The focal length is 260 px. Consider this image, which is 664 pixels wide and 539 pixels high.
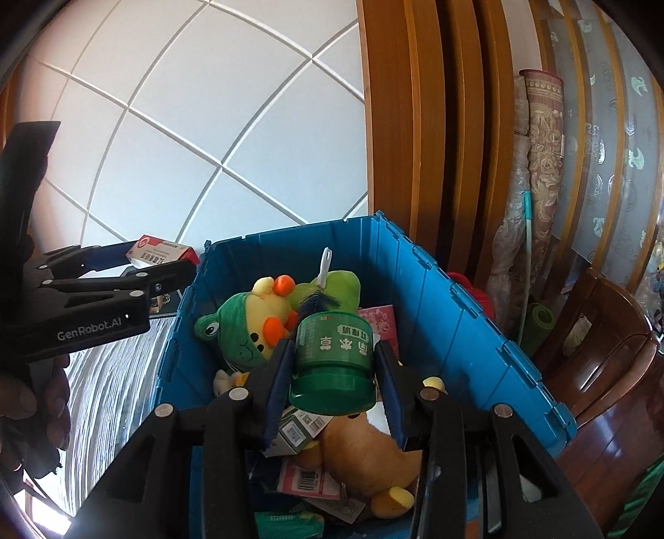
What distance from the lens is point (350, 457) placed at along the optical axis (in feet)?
0.69

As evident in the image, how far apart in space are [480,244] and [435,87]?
558 millimetres

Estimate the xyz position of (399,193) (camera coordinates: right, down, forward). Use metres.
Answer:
(0.197, -0.254, 0.694)

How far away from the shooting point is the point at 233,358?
323 millimetres

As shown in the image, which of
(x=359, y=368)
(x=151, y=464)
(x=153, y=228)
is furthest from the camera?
(x=153, y=228)

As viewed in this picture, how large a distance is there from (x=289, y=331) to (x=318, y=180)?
52.1 centimetres

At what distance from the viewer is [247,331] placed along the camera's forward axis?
0.33 metres

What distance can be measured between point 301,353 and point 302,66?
77.7 cm

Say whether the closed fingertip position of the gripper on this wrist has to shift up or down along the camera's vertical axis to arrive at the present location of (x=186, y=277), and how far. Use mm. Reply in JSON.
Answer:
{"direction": "up", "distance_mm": 38}

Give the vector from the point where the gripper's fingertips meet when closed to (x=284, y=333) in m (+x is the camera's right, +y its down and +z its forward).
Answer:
(-0.070, 0.041, 0.236)

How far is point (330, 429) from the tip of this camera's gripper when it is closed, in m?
0.18

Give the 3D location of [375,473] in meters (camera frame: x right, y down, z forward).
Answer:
(0.043, 0.188, 0.195)

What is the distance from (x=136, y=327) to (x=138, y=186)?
83.8cm

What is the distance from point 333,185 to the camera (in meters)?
0.76

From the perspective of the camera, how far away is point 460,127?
1.861 feet

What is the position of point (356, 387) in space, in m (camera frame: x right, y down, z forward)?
(0.011, 0.046, 0.104)

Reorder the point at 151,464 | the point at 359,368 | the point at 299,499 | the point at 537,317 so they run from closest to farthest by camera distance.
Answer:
the point at 151,464
the point at 359,368
the point at 299,499
the point at 537,317

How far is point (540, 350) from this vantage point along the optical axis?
92.2 centimetres

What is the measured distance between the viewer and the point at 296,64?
0.53 metres

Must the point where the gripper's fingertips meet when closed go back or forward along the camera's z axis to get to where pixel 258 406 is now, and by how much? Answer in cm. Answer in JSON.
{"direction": "back", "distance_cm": 5.5}

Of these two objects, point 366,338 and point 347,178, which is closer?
point 366,338

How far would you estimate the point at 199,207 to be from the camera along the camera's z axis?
0.72m

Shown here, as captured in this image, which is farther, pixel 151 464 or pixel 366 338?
pixel 366 338

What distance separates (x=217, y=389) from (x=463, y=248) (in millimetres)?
821

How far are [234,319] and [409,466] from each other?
0.28m

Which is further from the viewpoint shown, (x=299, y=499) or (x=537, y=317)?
(x=537, y=317)

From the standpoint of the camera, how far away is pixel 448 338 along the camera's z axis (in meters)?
0.34
